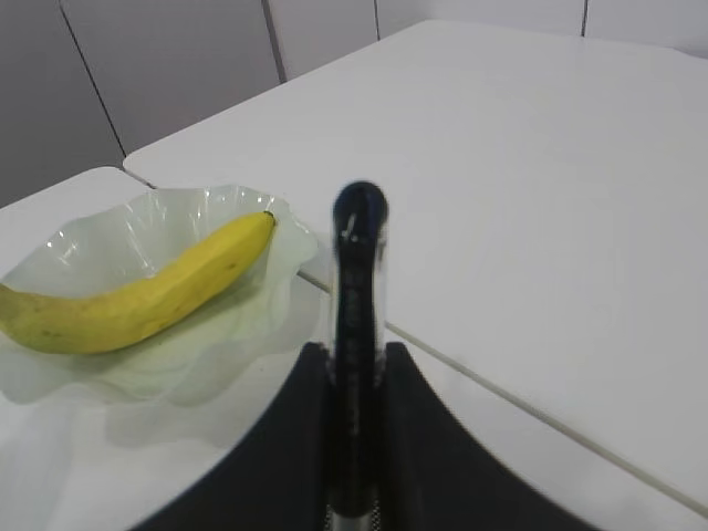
Input: So which is further, the spot at x=83, y=458 or the upright pen at x=356, y=288?
Output: spot at x=83, y=458
Input: Is the distance from the camera to the spot at x=443, y=266 smaller than the distance from the camera to the spot at x=33, y=512?
Output: Nope
Input: Roughly how far is the spot at x=83, y=458 from the upright pen at x=356, y=288 in the actual scene? In centimetres, please. Just the number.
Output: 30.8
